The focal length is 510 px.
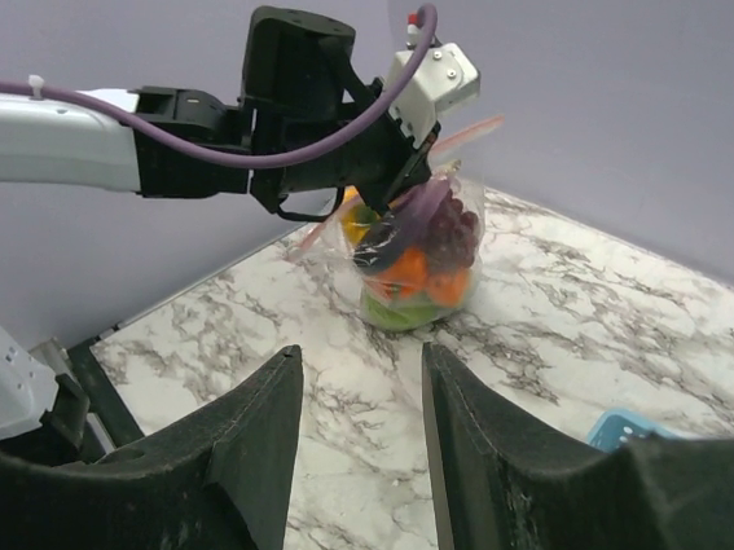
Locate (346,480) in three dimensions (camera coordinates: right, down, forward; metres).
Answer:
(-0.022, 0.224, 0.545)

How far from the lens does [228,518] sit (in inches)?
3.01

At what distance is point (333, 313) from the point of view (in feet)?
2.457

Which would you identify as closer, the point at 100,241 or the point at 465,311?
the point at 465,311

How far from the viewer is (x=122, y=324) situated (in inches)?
31.79

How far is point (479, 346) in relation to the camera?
0.665m

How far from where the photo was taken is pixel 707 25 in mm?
575

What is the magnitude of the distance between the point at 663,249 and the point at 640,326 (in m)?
0.175

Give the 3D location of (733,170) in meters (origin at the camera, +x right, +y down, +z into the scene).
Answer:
(0.467, -0.134, 0.629)

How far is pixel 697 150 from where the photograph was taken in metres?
0.652

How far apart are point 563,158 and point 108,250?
72.9cm

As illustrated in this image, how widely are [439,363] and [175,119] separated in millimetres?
289

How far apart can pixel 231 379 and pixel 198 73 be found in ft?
1.482

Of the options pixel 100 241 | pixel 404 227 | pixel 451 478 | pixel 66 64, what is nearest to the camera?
pixel 451 478

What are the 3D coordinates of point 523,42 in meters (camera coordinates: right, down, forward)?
(0.238, -0.353, 0.767)

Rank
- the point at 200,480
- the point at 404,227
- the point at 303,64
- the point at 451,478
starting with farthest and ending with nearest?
the point at 404,227, the point at 303,64, the point at 451,478, the point at 200,480

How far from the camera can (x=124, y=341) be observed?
764mm

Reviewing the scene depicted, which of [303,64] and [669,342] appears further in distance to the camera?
[669,342]

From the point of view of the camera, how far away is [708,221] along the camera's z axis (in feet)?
2.242

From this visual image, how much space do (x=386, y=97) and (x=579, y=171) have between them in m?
0.553

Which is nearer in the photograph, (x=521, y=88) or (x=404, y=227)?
(x=404, y=227)

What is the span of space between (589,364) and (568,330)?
6.0 cm

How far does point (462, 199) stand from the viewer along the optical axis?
59.3 cm
